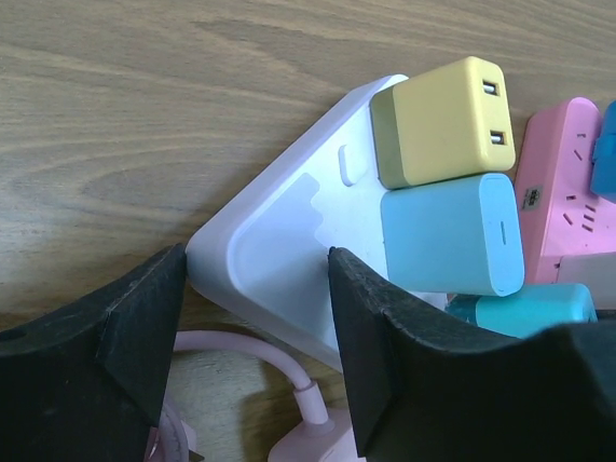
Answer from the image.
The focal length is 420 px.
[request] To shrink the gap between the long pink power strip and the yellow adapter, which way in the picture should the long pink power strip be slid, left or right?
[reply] left
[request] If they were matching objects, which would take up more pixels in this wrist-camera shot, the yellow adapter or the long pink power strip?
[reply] the yellow adapter
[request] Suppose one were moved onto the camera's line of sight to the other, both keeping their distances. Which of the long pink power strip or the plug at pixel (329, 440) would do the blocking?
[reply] the plug
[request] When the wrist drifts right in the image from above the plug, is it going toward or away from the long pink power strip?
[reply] toward
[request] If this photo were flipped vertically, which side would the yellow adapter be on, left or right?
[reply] right
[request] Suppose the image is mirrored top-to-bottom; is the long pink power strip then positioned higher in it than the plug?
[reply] no
